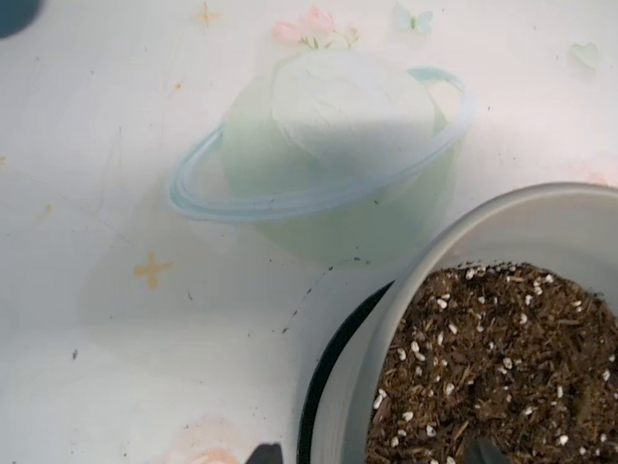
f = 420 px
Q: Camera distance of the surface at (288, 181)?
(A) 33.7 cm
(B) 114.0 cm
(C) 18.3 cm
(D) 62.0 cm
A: (A) 33.7 cm
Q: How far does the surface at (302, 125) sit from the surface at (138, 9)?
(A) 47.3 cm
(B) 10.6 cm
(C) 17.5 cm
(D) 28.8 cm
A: (C) 17.5 cm
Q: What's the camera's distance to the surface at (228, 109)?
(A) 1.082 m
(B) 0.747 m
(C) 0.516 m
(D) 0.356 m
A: (D) 0.356 m
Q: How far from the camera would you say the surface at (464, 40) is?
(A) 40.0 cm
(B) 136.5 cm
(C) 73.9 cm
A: (A) 40.0 cm
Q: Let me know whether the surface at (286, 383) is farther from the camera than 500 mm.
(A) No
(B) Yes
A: (A) No
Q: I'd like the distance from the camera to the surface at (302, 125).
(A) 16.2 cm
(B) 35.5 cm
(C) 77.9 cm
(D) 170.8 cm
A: (B) 35.5 cm
